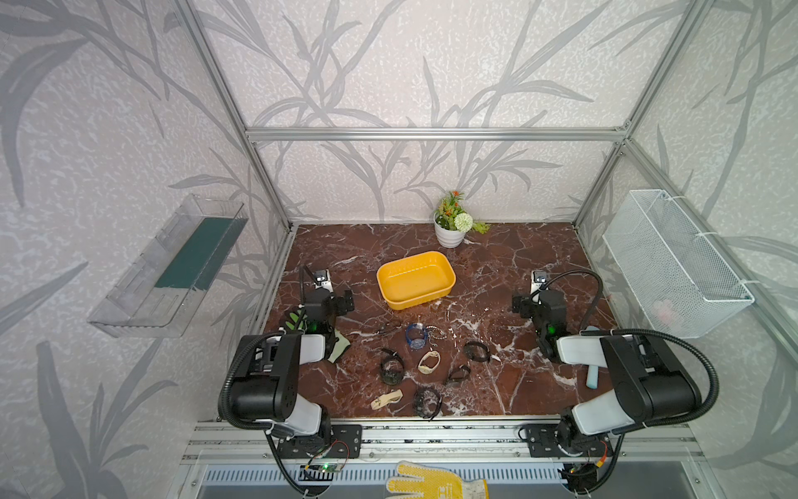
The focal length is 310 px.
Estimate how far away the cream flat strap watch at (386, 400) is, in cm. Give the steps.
True size ≈ 8.8 cm
Edges: (370, 406), (403, 393)
Size in the image = √((403 − 370)² + (406 − 393)²) = 35 px
Depth = focal length × true size ÷ size in the image = 310 × 8.8 ÷ 35 = 77.9 cm
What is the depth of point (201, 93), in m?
0.801
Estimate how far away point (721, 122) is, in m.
0.689
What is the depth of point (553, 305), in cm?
71.8
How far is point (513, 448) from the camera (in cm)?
74.4
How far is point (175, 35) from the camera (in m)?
0.712
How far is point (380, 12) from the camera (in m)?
0.743
